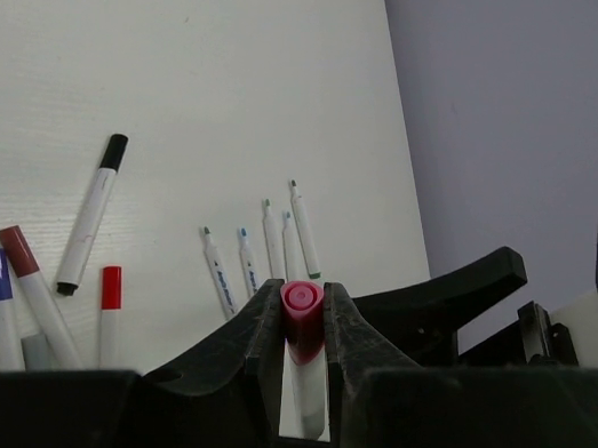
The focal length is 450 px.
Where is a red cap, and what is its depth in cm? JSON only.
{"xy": [111, 273], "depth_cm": 30.9}
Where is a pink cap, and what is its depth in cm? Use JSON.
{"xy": [302, 298], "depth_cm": 12.6}
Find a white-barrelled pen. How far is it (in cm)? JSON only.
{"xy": [225, 295], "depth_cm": 39.0}
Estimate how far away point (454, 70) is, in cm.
76.1
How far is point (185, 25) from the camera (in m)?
0.400
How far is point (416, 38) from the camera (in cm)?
79.1
